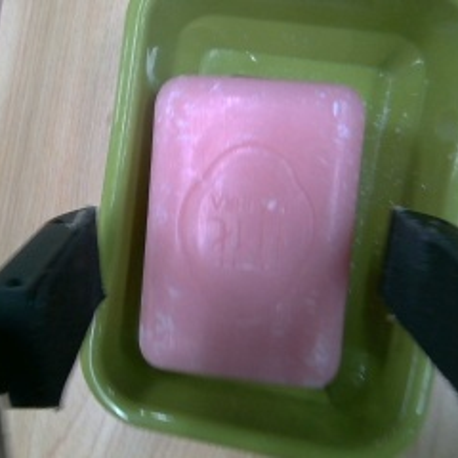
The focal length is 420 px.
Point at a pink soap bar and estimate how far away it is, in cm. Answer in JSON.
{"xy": [258, 138], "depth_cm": 10.5}
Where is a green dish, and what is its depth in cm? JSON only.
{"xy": [413, 50], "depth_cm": 12.1}
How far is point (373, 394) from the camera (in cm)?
11.6
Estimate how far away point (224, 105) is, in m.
0.105
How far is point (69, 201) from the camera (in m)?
0.153
